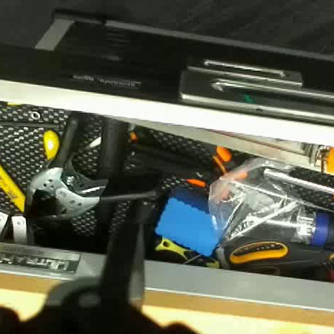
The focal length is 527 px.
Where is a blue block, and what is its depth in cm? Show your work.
Position in the image: (187, 222)
Endpoints: (164, 207), (218, 230)
Size in the image = sqrt((218 - 164)**2 + (230 - 207)**2) = 59 px
Real size ~ 6.2 cm
Distance from the camera = focal length * real size / size in the image = 527 * 6.2 / 59 = 55.4 cm
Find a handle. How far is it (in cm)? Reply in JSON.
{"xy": [296, 101], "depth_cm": 46.7}
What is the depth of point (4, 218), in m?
0.56
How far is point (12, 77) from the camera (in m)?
0.41
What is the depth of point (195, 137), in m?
0.51
